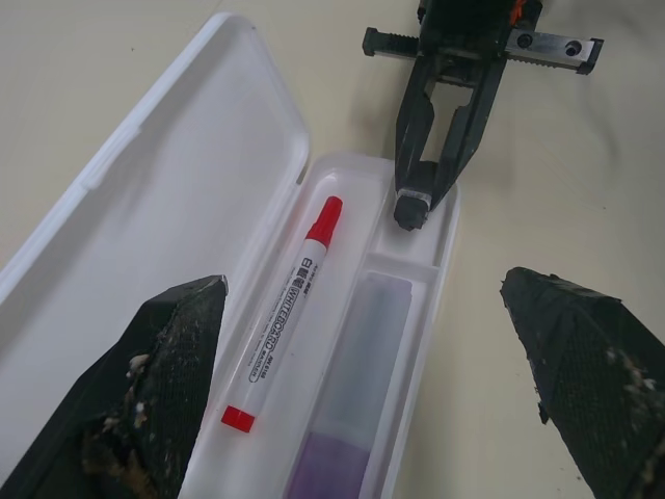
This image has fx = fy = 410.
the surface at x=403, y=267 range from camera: 22.6 cm
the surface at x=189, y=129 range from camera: 16.6 cm
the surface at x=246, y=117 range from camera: 20.4 cm
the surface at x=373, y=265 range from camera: 22.9 cm
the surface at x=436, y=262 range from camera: 22.5 cm
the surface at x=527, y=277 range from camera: 9.4 cm
